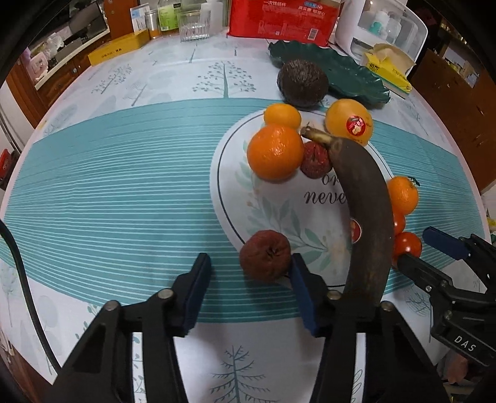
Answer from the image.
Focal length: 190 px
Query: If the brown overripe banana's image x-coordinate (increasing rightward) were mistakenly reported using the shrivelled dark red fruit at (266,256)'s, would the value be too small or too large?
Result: Too small
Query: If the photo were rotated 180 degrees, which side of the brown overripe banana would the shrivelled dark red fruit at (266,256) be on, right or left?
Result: Right
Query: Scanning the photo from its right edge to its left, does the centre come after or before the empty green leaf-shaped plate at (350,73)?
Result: After
